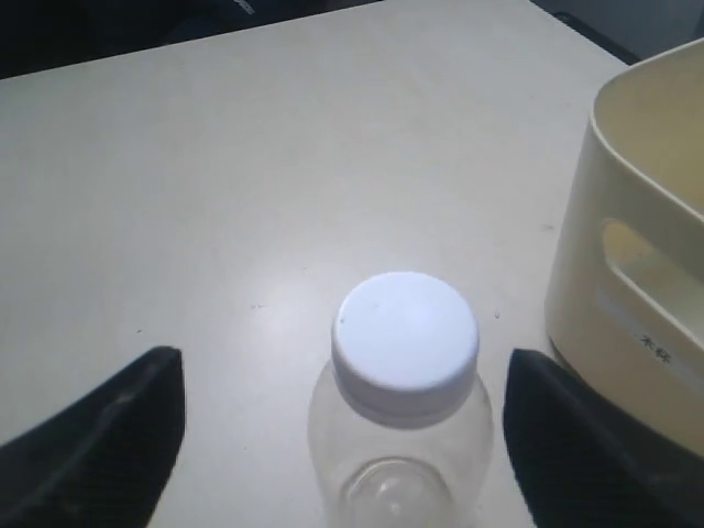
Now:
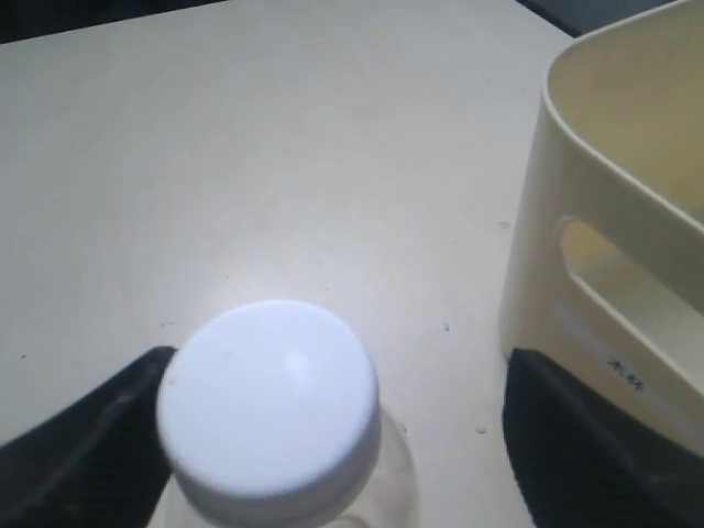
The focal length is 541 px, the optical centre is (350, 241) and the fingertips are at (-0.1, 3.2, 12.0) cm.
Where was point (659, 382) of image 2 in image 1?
[683, 353]
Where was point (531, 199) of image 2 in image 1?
[578, 203]
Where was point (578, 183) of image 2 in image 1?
[617, 191]
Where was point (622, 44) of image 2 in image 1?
[661, 73]
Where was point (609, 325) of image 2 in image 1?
[642, 307]
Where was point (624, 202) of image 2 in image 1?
[656, 207]
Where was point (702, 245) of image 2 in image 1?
out of view
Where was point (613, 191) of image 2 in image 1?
[647, 198]
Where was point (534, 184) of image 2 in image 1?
[580, 191]
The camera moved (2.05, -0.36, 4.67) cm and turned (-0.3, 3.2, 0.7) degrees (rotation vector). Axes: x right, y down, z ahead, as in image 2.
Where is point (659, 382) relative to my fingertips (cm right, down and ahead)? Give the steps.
In image 1: (683, 353)
Lens distortion: small
With the camera's turn undone = (683, 353) rotated by (0.3, -3.2, -0.7) degrees = (644, 343)
Parallax in y = 343 - 382 = -39 px
Pixels from centre = 343 - 241 = 102 px
Depth = (focal length * move down - pixels from centre * move ahead) / parallax = (541 * (-0.36) - 102 * 4.67) / (-39) = (-194.76 - 476.34) / (-39) = -671.1 / (-39) = 17.2 cm
Right of the camera = (x - centre x) * depth / focal length = (659 - 350) * 17.2 / 541 = 9.8 cm
Down from the camera = (y - centre y) * depth / focal length = (382 - 241) * 17.2 / 541 = 4.5 cm
Offset = (right, down, depth) - fingertips = (9.8, 4.5, 17.2) - (-0.1, 3.2, 12.0) = (9.9, 1.3, 5.2) cm
Would closing now pinch that exact spot? no
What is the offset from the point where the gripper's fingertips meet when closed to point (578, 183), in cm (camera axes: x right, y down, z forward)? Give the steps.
In image 1: (617, 191)
Lens distortion: small
With the camera's turn undone = (617, 191) rotated by (0.3, -3.2, -0.7) degrees = (580, 186)
Parallax in y = 186 - 183 = 3 px, too small to triangulate
Depth: about 17.3 cm
Right of the camera = (x - centre x) * depth / focal length = (578 - 350) * 17.3 / 541 = 7.3 cm
Down from the camera = (y - centre y) * depth / focal length = (183 - 241) * 17.3 / 541 = -1.9 cm
Offset = (right, down, depth) - fingertips = (7.3, -1.9, 17.3) - (-0.1, 3.2, 12.0) = (7.4, -5.1, 5.3) cm
Would closing now pinch that exact spot? no
